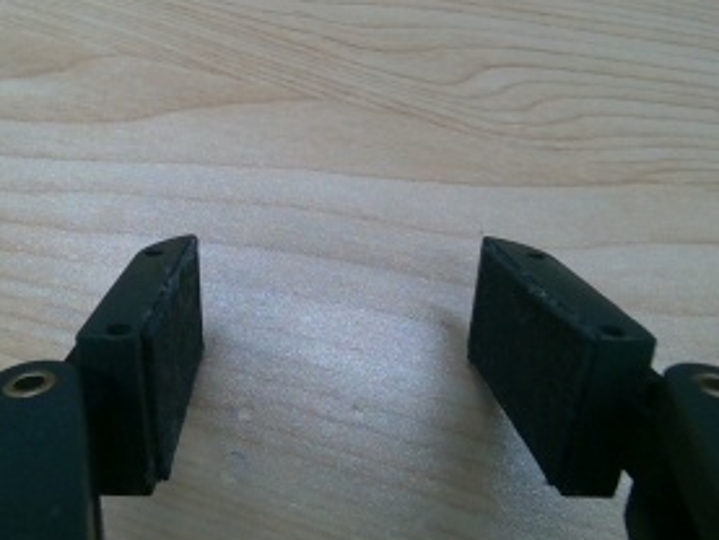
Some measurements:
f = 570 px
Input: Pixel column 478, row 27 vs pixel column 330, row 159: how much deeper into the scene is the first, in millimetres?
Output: approximately 26 mm
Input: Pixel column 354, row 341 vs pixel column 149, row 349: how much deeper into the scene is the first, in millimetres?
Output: approximately 46 mm
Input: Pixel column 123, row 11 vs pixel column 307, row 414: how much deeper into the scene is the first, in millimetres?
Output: approximately 44 mm
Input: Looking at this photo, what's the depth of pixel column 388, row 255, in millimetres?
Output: approximately 122 mm
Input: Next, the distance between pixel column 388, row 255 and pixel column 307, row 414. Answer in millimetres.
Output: approximately 38 mm
